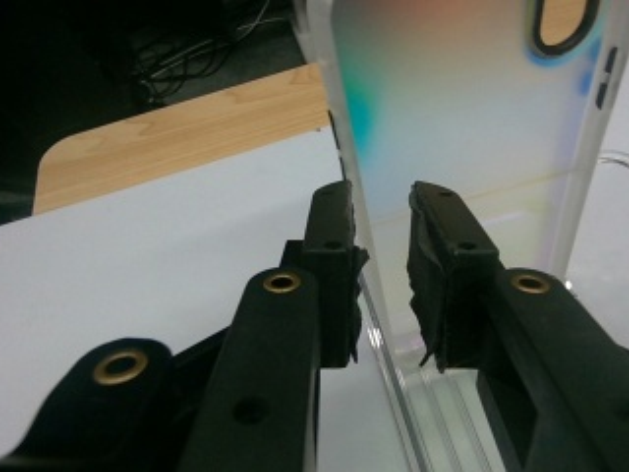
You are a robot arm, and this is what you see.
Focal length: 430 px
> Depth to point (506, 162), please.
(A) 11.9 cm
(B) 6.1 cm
A
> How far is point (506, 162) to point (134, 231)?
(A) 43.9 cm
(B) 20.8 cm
B
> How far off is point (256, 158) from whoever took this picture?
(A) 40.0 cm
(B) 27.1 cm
B
